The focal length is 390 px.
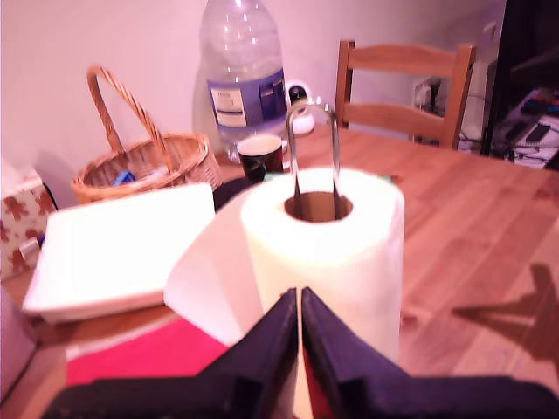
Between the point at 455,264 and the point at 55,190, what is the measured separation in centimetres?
65.8

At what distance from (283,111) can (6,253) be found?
535mm

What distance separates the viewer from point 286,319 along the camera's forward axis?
0.105 meters

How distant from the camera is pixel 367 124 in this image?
100.6 centimetres

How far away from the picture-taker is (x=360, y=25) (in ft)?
3.695

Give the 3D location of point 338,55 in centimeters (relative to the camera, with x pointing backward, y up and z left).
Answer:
(-109.6, 43.9, -14.6)

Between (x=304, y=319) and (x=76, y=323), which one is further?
(x=76, y=323)

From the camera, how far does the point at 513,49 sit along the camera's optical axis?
4.340 ft

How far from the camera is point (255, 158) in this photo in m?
0.690

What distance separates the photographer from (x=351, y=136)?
0.897m

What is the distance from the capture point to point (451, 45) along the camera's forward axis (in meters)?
1.548

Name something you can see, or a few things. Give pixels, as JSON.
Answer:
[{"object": "water bottle", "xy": [243, 73]}]

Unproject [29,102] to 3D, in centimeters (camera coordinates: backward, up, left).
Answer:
(-62.4, 17.6, 40.4)

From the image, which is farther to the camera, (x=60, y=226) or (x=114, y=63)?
(x=114, y=63)

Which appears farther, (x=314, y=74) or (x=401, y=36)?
(x=401, y=36)

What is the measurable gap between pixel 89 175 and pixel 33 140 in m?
0.125

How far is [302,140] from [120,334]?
1.932ft

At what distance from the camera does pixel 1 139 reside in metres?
0.614
